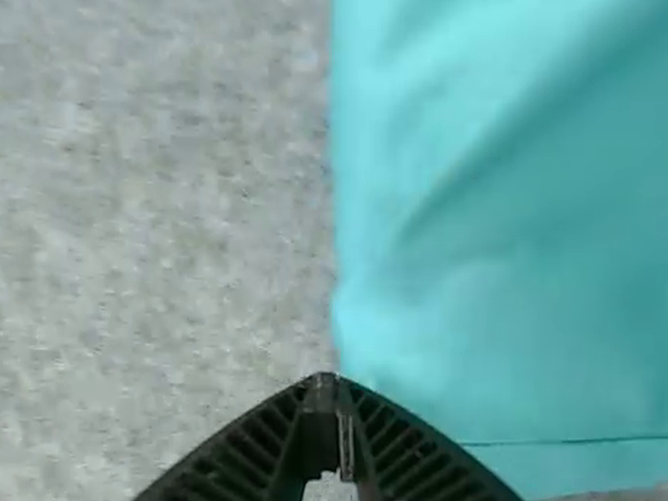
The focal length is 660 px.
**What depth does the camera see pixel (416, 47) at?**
About 147 mm.

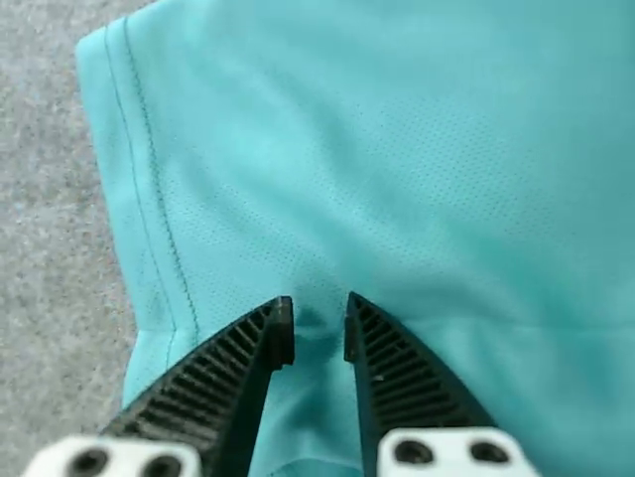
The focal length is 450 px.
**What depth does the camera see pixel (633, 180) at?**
About 109 mm.

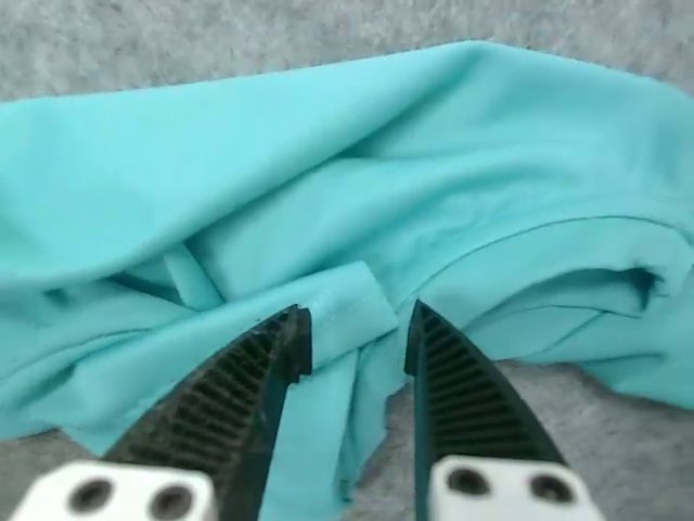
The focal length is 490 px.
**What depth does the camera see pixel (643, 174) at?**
About 140 mm.

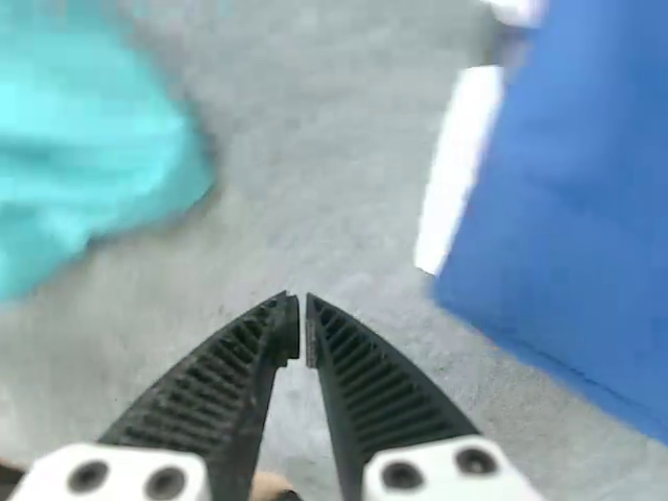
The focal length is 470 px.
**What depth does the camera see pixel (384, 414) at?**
About 90 mm.

